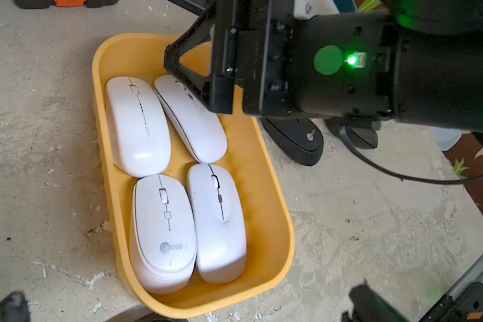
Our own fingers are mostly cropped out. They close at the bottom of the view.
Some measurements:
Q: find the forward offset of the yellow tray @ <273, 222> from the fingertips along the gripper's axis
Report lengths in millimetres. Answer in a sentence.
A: The forward distance from the fingertips along the approach axis to the yellow tray @ <273, 222> is 173 mm.
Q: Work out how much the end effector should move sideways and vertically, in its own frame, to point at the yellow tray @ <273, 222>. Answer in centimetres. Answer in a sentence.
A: Aligning the claw with the yellow tray @ <273, 222> in the gripper's own frame takes 7.2 cm right and 12.9 cm down.
